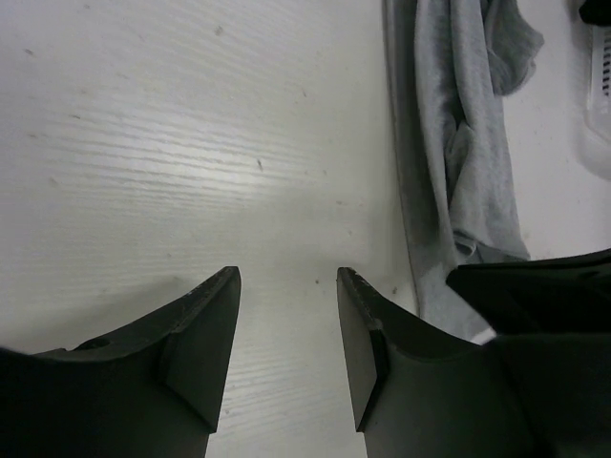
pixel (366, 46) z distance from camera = 23.6 cm.
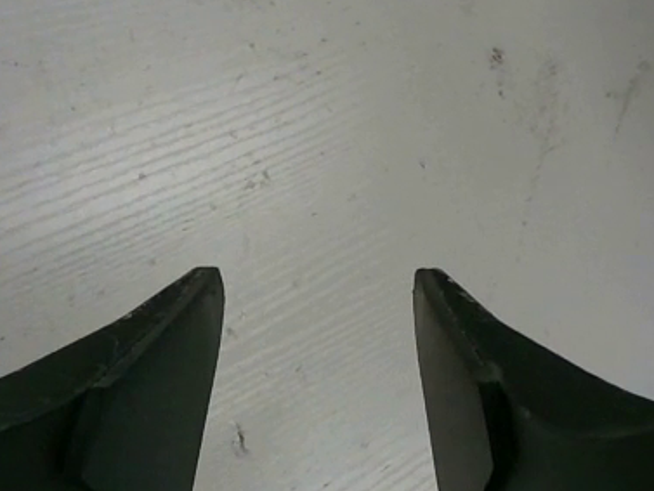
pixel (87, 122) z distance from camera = 22.2 cm.
